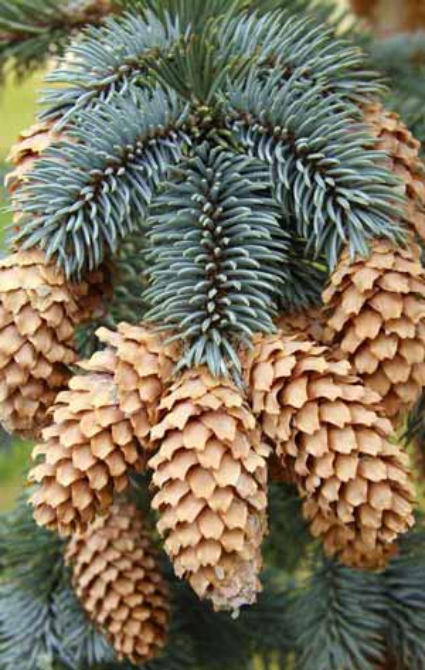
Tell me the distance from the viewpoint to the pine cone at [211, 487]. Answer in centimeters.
About 46.9 centimeters.
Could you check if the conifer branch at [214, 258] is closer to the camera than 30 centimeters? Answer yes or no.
no
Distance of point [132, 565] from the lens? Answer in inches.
That's 24.5 inches.
